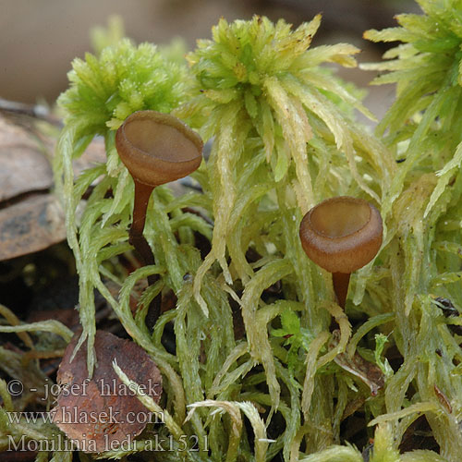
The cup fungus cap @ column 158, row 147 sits 7.1 cm from the camera.
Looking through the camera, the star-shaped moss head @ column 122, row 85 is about 8.0 cm away.
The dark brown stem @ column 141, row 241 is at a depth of 7.7 cm.
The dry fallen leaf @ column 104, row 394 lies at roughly 7.0 cm from the camera.
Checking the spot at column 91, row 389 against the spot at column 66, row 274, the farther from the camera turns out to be the spot at column 66, row 274.
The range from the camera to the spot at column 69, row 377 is 7.1 cm.
